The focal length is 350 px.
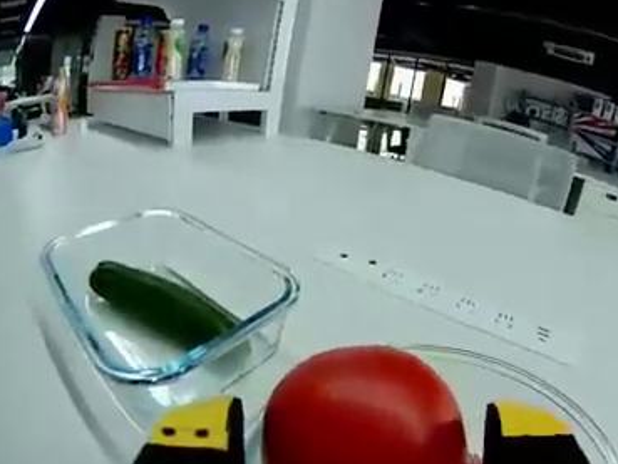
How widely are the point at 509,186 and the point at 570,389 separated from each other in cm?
78.1

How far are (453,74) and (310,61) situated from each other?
11.538 ft

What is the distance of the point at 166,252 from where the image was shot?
12.92 inches

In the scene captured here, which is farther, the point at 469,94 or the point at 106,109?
the point at 469,94

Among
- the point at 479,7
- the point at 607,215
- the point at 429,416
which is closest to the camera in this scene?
the point at 429,416

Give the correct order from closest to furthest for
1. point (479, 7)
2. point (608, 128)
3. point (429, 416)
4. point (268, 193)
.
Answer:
point (429, 416), point (268, 193), point (479, 7), point (608, 128)

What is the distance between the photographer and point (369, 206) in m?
0.57

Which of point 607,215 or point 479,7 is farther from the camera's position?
point 479,7

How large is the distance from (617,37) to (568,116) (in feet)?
6.15

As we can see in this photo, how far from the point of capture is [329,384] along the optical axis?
3.93 inches

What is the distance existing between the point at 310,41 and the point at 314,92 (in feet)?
1.44

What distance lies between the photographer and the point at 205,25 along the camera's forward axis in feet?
3.52

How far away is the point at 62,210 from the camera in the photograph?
17.33 inches

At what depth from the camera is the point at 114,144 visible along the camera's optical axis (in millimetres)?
840

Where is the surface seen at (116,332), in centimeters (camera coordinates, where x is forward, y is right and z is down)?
(24.3, -15.6, 7.8)

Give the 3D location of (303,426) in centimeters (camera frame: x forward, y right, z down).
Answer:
(9.2, -0.3, 5.6)

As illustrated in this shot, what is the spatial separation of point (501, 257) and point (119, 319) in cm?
46.3

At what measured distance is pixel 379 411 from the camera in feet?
0.29

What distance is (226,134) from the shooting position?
41.79 inches

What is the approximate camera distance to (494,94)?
4775 millimetres

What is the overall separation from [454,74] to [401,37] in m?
1.06

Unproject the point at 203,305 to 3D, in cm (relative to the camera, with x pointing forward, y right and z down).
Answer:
(24.0, -7.6, 5.2)

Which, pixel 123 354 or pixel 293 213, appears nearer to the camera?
pixel 123 354
